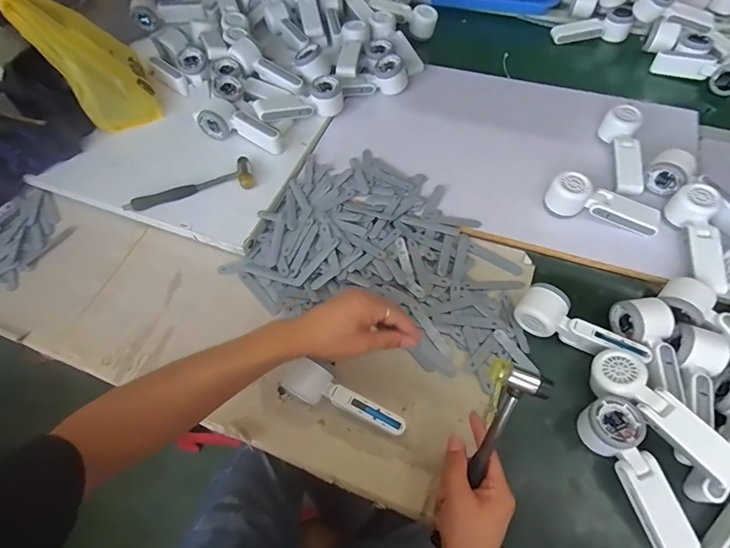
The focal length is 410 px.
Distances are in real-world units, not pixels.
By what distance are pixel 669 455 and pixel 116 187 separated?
1050 millimetres

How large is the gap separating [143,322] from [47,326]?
0.492 feet

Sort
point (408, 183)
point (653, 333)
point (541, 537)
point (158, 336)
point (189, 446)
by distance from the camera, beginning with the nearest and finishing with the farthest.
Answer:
point (541, 537) → point (653, 333) → point (158, 336) → point (408, 183) → point (189, 446)

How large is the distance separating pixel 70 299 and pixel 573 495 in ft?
2.511

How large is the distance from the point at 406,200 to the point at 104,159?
0.601 m

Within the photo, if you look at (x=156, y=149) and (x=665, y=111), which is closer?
(x=665, y=111)

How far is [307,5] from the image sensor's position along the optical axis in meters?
0.832

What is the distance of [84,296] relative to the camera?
25.94 inches

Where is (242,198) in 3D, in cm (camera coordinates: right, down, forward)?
(-20.4, -12.5, 68.1)

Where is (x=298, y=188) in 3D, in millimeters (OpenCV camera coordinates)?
(-114, -146, 700)

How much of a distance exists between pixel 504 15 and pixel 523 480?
96.6cm

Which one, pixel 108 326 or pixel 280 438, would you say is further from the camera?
pixel 108 326

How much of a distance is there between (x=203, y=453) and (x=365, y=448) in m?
0.827

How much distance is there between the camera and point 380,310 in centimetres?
45.2

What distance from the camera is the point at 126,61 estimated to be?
2.580ft

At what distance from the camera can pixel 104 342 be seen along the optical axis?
61.2cm

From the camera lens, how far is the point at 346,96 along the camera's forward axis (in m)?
0.769

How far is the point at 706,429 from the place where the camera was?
44.9cm

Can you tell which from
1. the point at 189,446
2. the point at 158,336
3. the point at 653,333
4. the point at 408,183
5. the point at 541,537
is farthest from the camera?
the point at 189,446

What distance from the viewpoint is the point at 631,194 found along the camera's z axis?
2.109 feet

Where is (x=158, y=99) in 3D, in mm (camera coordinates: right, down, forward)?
(-402, -338, 796)

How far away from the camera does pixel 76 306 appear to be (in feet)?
2.135

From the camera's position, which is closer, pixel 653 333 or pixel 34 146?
pixel 653 333
